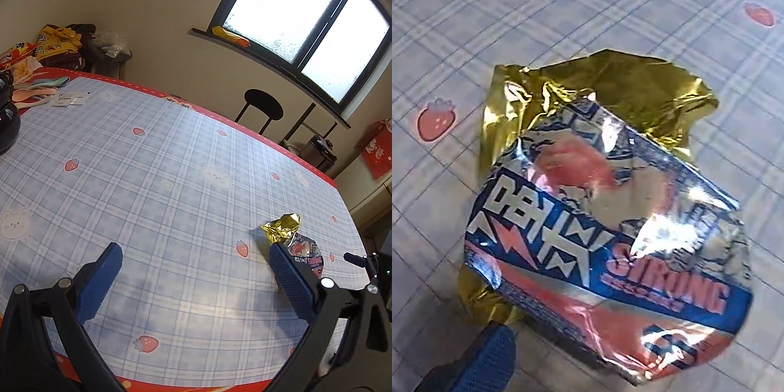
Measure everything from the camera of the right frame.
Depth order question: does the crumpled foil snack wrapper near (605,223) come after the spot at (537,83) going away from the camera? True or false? false
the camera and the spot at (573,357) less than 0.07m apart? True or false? false
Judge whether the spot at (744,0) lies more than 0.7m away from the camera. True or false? false
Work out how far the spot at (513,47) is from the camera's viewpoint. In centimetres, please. 25.1cm
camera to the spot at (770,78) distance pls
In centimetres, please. 24.7cm
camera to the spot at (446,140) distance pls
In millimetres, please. 217mm
